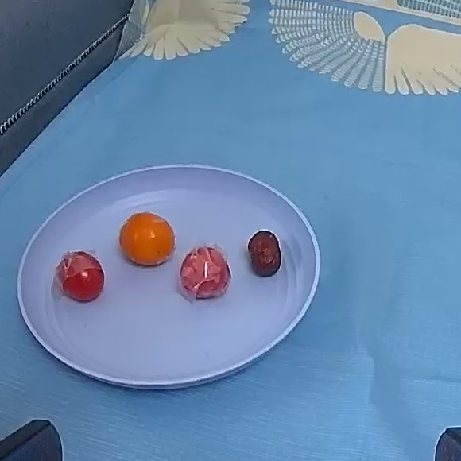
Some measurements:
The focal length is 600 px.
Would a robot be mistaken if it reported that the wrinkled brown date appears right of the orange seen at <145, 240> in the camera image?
no
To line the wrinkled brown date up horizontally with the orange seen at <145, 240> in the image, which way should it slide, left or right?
left
